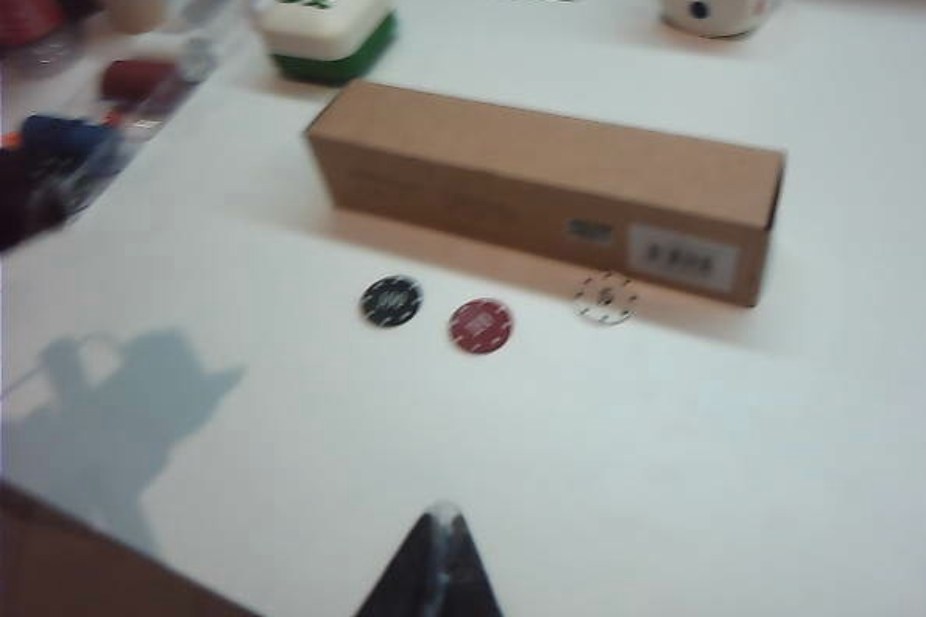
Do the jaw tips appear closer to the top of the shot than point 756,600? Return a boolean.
True.
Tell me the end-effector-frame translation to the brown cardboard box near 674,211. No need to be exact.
The gripper should go 9 cm to the right, 10 cm down and 27 cm forward.
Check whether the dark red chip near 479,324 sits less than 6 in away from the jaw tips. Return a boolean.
false
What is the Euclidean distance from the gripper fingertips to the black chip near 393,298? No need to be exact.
36 cm away.
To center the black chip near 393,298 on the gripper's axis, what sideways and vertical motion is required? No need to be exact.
Aligning the claw with the black chip near 393,298 in the end effector's frame takes 7 cm to the left and 18 cm down.
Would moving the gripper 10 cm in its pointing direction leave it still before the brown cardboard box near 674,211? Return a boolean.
true
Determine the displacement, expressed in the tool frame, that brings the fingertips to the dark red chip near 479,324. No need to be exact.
In the end effector's own frame, reaching the dark red chip near 479,324 takes a move of 1 cm to the left, 18 cm down and 27 cm forward.
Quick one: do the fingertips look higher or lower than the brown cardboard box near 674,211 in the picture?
In the picture, the fingertips appear lower than the brown cardboard box near 674,211.
